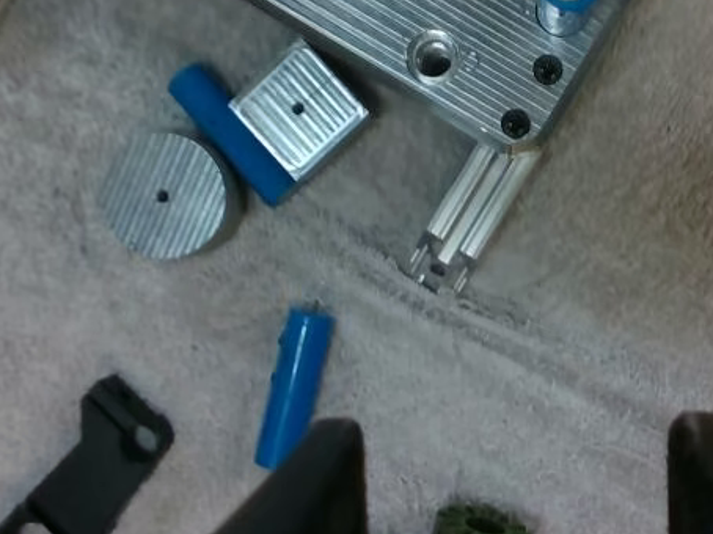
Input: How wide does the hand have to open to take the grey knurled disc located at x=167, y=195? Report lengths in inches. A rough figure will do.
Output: 2
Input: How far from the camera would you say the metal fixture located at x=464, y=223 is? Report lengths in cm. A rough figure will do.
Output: 37
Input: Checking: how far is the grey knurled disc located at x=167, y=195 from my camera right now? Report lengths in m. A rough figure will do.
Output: 0.38
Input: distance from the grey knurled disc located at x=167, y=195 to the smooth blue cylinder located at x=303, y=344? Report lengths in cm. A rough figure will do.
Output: 8
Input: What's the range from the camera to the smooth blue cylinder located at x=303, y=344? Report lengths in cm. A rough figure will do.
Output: 39
